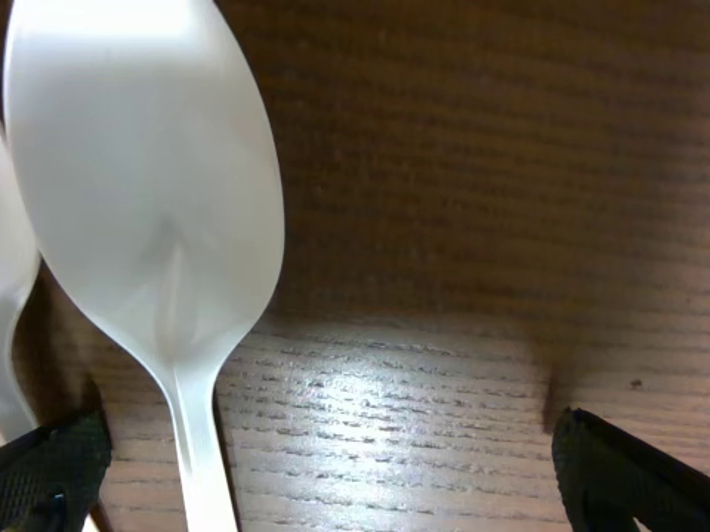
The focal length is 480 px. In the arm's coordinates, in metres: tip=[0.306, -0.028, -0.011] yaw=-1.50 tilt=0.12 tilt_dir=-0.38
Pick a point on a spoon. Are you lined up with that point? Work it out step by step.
Spoon: at (138, 127)
Where the gripper would land: (323, 427)
Gap right in the picture: about -0.028 m
Gap up in the picture: about 0.059 m
Picture right, in the arm's axes = (cos(yaw), sin(yaw)) = (cos(-1.50), sin(-1.50)) = (0.071, -0.997)
Picture up, in the arm's axes = (-sin(yaw), cos(yaw)) = (0.997, 0.071)
Move = gap right * picture right + gap up * picture up = -0.028 * (0.071, -0.997) + 0.059 * (0.997, 0.071) = (0.057, 0.032) m
Target = tip + move = (0.306, -0.028) + (0.057, 0.032) = (0.363, 0.004) m
Length of the move = sqrt(0.057^2 + 0.032^2) = 0.065 m
Lined up (within 0.02 m)? 0.065 >= 0.02, so no
